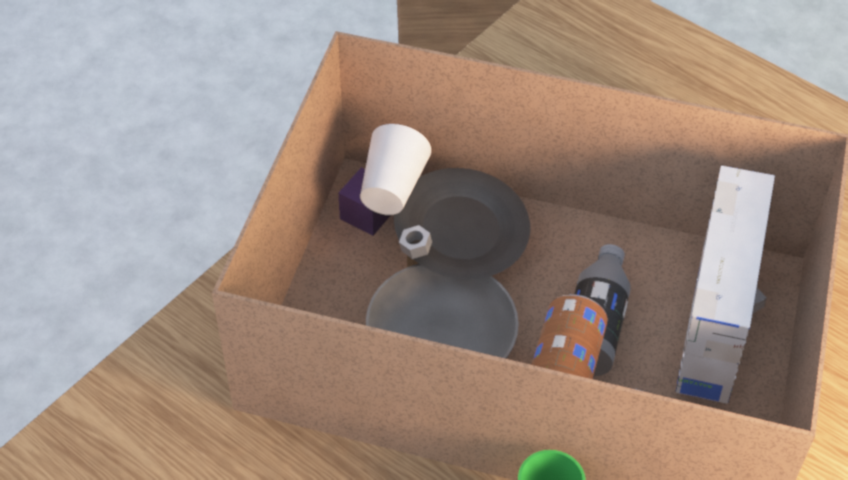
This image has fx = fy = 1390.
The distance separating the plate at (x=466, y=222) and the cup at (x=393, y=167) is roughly 0.12 meters.
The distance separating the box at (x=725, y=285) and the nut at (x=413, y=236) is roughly 0.37 meters.
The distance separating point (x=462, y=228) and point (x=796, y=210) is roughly 0.40 meters.
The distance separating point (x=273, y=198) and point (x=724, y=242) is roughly 0.49 meters.
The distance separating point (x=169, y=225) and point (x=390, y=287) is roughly 1.43 meters.
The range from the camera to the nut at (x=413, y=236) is 1.62 meters.
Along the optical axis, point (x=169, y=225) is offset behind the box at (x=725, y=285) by 1.49 meters.
